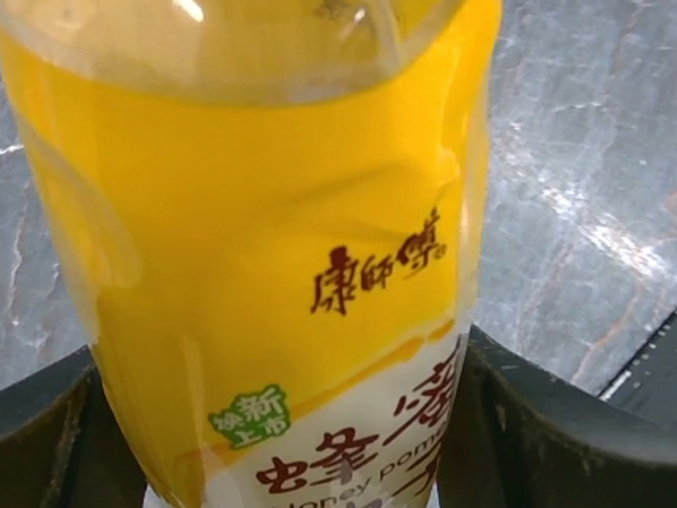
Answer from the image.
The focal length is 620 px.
the surface at (624, 145) depth from viewpoint (cm) = 31.4
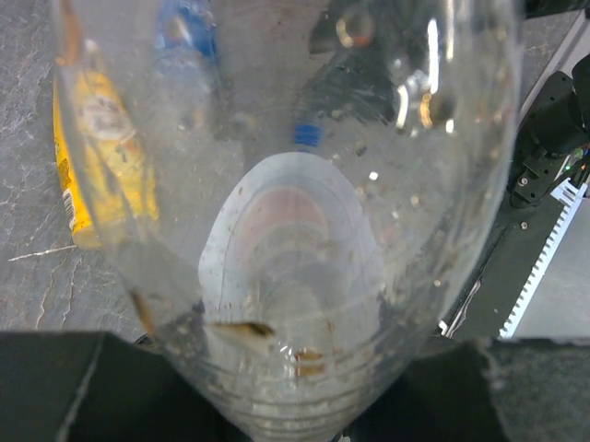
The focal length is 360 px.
the surface at (75, 366) depth from viewpoint (cm) = 3.2
